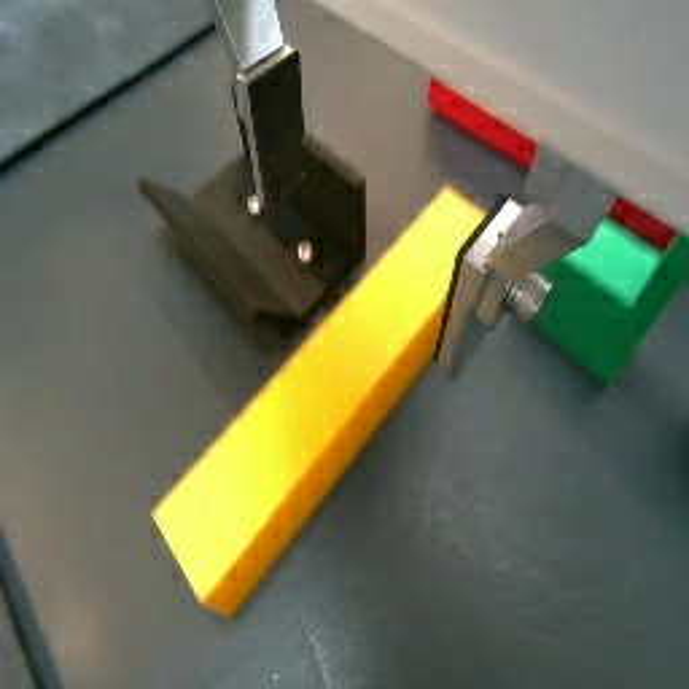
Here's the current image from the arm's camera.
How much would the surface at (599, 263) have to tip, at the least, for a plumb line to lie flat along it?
Roughly 89 deg
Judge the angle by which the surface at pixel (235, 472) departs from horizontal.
Roughly 1 deg
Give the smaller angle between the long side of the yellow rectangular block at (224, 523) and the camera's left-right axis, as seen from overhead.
Roughly 45 deg
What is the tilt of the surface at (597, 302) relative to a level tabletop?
Roughly 90 deg
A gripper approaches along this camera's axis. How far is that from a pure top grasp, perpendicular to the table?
Roughly 34 deg
